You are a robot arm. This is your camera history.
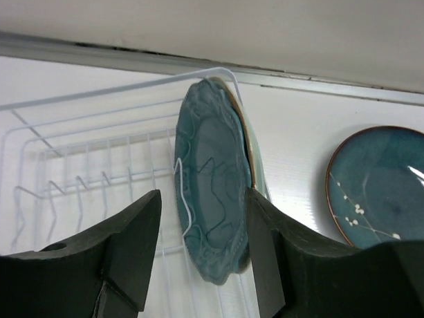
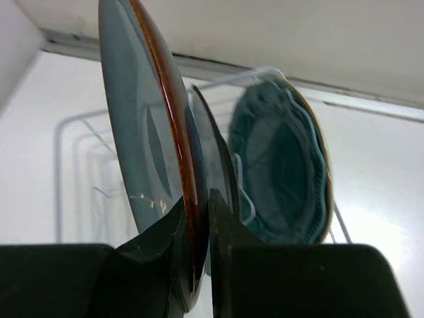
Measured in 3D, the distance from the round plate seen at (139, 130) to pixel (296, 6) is 303 millimetres.
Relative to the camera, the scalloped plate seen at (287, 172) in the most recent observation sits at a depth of 286 millimetres.
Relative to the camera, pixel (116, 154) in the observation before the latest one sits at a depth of 421 millimetres.
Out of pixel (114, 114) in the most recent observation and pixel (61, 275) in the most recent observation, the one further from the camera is pixel (114, 114) in the most recent observation.
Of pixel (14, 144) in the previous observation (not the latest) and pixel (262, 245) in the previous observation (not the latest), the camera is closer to pixel (262, 245) in the previous observation (not the latest).
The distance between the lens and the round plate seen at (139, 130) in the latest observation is 224 millimetres.
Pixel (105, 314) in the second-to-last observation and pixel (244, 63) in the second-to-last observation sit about 473 millimetres from each other.
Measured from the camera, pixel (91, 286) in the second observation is 31 millimetres away.
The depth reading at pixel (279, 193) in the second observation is 308 millimetres.
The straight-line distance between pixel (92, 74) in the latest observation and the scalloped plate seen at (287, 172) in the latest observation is 433 millimetres.
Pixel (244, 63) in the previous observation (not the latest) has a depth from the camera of 487 millimetres.
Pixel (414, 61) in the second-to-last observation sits 432 millimetres from the camera.
